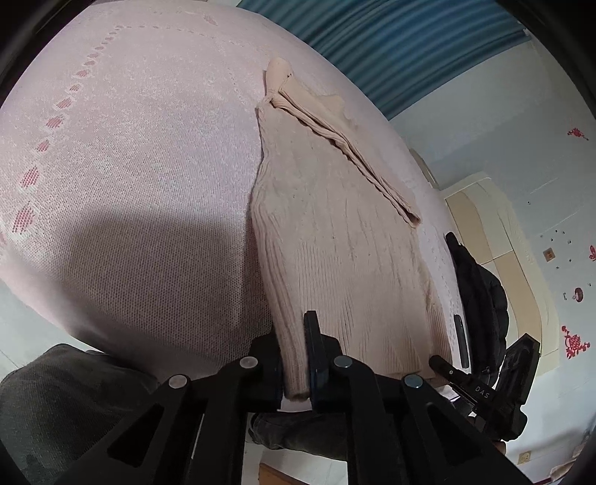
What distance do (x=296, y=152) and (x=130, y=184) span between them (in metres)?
0.159

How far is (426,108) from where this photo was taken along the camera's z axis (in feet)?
5.348

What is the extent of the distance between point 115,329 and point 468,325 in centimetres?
87.0

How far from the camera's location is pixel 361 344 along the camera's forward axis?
6.38 inches

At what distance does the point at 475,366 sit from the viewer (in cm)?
50.1

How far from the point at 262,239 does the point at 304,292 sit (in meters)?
0.043

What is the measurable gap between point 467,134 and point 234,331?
2.806 metres

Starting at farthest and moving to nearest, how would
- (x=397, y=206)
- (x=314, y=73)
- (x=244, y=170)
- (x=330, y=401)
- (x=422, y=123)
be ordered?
(x=422, y=123) > (x=314, y=73) > (x=397, y=206) > (x=244, y=170) > (x=330, y=401)

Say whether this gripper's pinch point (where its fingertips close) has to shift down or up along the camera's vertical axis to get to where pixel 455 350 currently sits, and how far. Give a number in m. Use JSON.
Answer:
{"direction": "down", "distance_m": 0.175}

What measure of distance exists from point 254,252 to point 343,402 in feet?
0.318

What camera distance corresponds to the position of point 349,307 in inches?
6.68

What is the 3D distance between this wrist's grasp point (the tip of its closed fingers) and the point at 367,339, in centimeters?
7.8

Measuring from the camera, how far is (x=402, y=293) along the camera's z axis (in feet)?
0.796

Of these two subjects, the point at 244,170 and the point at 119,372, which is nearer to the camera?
the point at 119,372

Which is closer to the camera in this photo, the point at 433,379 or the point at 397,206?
the point at 433,379

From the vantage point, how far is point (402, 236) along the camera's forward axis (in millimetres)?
319

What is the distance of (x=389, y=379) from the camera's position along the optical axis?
71 mm

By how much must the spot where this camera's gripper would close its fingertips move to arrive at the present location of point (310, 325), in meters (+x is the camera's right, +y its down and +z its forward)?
(0.008, -0.004, -0.030)

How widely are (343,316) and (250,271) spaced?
3.03 inches

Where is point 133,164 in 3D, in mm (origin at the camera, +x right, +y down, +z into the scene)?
(-89, -52, 98)

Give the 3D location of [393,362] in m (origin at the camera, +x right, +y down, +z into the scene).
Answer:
(0.093, 0.096, 0.183)

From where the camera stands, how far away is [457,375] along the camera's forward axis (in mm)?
202

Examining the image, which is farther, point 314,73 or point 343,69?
point 343,69

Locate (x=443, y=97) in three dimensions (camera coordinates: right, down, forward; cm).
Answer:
(146.7, -156.2, 146.2)

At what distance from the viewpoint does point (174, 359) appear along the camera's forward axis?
86mm

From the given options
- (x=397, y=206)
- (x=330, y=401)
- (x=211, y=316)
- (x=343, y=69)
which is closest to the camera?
(x=330, y=401)

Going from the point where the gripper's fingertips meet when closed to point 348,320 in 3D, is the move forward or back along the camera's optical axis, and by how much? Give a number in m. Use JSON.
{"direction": "forward", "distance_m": 0.033}
